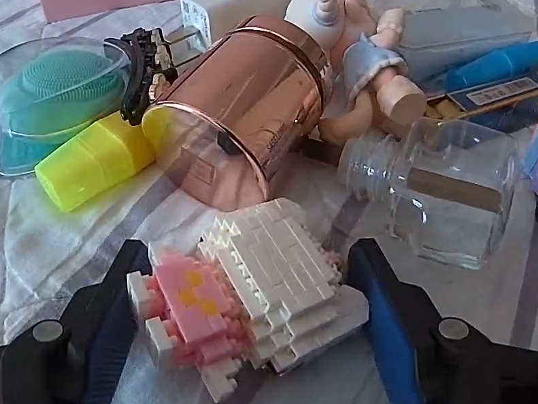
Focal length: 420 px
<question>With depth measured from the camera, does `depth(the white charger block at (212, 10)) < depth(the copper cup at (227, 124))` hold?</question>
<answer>no</answer>
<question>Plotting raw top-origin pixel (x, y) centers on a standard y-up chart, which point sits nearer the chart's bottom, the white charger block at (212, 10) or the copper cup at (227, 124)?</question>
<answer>the white charger block</answer>
